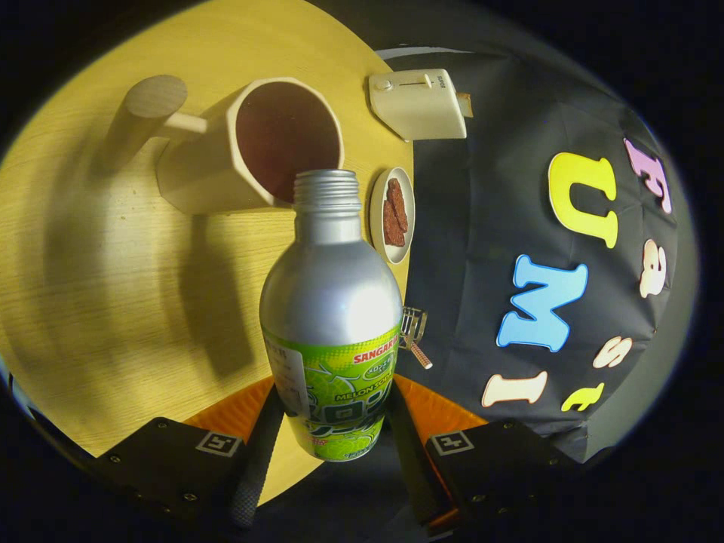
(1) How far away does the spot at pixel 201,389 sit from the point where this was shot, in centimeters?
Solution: approx. 19.2 cm
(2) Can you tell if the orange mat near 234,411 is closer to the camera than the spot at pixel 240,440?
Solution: no
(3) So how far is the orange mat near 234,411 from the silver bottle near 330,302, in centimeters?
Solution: approx. 8.2 cm
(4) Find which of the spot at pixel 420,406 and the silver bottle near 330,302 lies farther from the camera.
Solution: the spot at pixel 420,406
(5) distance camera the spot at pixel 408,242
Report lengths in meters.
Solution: approx. 0.570 m
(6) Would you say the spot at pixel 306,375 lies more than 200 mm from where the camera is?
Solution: no
